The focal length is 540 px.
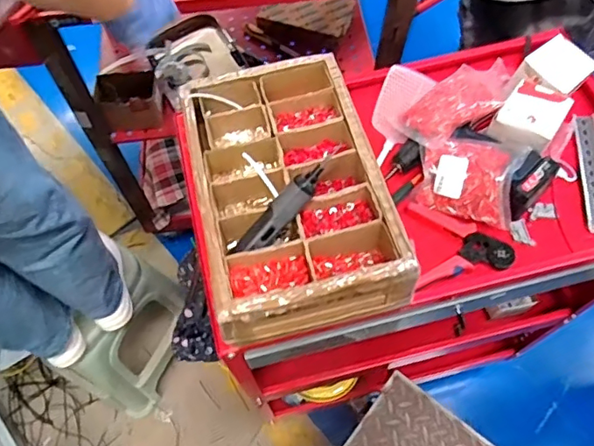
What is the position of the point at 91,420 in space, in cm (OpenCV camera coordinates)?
(-59.4, 56.8, 155.3)

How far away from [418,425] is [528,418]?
0.646 m

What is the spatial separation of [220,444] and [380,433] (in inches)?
24.53

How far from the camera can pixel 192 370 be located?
1570mm

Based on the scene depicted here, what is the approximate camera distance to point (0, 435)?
147.8cm

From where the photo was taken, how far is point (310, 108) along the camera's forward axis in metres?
0.819

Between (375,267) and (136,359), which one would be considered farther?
(136,359)

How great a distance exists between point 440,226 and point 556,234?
169 millimetres

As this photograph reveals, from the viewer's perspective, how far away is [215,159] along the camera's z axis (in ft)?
2.549

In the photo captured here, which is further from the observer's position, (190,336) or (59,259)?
(190,336)

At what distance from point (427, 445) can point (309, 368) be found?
273 mm

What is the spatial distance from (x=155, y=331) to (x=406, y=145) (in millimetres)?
1045

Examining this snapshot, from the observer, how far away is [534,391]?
1543 millimetres

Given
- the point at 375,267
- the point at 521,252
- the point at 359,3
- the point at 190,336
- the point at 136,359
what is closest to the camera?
the point at 375,267

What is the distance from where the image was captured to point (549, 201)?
828 mm

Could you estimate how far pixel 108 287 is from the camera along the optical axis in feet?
3.536

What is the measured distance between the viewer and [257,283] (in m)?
0.688

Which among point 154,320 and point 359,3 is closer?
point 359,3

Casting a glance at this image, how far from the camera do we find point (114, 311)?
1127 millimetres

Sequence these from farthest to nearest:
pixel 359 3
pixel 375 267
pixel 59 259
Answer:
pixel 359 3, pixel 59 259, pixel 375 267

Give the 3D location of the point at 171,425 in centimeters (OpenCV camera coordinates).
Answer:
(-35.6, 57.3, 153.2)

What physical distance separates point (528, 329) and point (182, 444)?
3.179 feet

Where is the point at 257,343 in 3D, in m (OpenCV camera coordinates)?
(-0.053, 0.159, 0.719)
